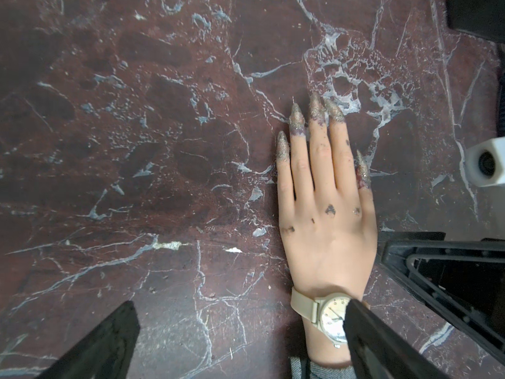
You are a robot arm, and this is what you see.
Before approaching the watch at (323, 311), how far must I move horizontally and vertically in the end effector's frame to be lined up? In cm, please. Right: 6.5 cm, then down: 6.4 cm
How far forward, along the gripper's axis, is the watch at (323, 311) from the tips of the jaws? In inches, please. 1.7 in
